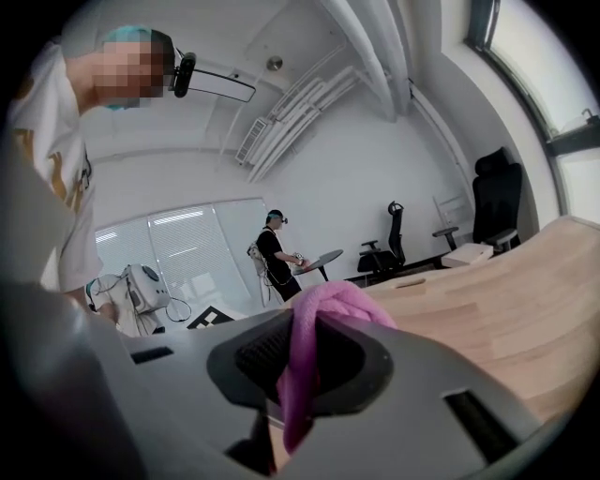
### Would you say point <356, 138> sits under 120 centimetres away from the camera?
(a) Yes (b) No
b

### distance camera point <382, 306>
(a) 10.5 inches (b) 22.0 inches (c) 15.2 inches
c

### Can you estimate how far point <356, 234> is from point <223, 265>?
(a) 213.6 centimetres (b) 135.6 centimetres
a

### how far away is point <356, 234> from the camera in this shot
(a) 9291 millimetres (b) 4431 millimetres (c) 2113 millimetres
c

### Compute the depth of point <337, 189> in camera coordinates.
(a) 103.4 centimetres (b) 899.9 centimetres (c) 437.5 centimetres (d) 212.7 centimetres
d

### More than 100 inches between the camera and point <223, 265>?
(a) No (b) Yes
a

